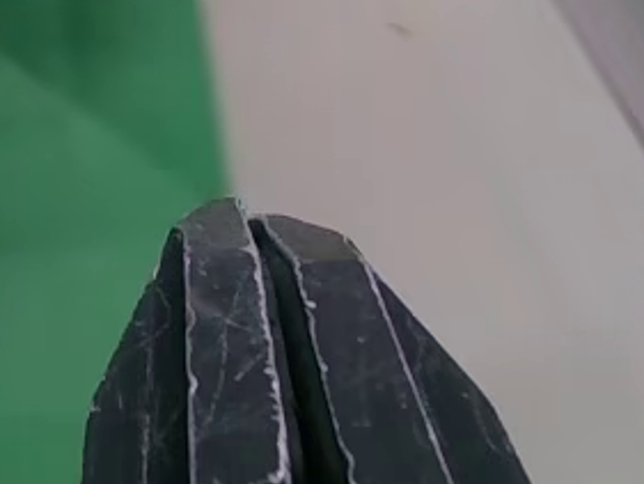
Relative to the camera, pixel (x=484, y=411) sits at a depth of 7.3 centimeters.
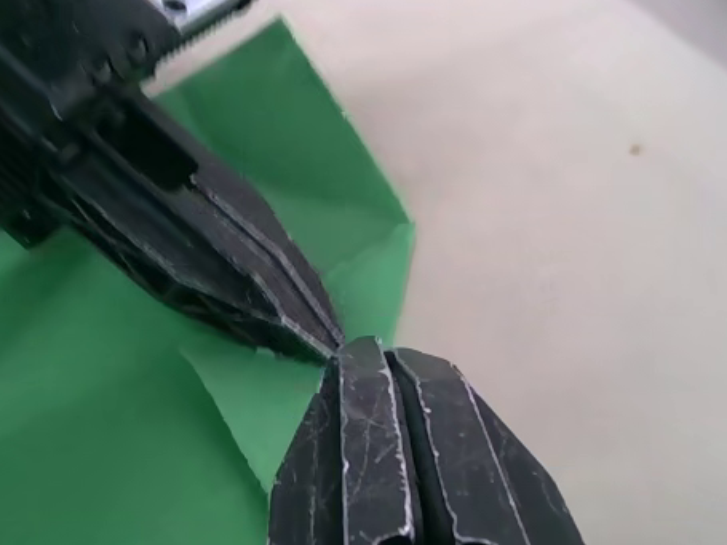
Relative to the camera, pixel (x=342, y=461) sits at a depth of 6.4 centimeters.
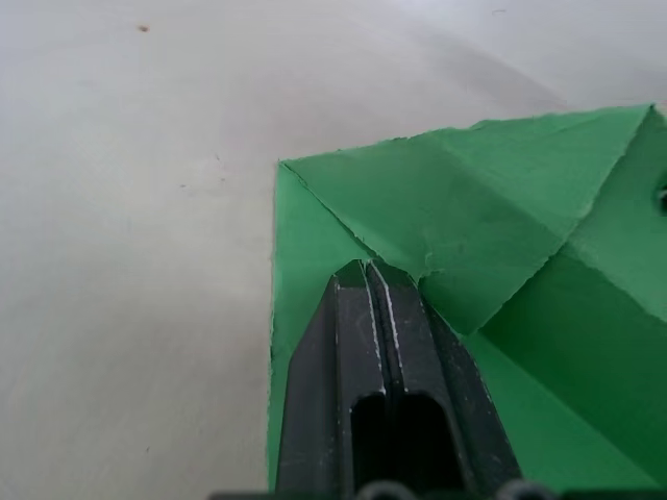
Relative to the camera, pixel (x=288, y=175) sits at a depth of 12.1 centimeters.
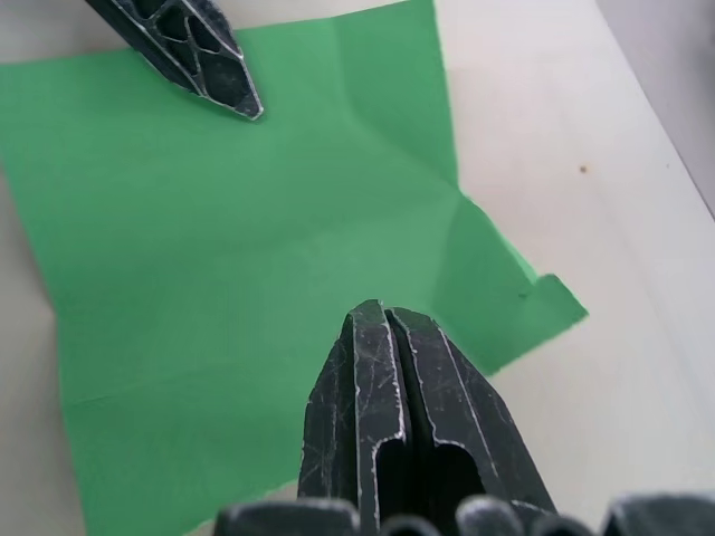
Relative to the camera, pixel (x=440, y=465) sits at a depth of 5.9 centimeters.
